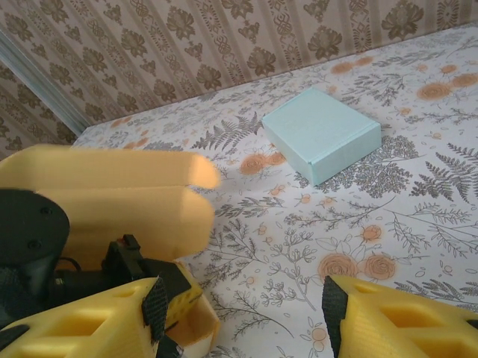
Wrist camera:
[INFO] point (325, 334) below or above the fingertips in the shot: below
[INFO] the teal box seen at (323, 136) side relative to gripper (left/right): right
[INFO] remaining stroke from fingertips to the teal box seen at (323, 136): 30.1 centimetres
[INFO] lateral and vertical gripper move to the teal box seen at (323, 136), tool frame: right 10.9 centimetres, then down 4.0 centimetres
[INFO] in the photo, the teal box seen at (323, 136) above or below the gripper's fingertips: above
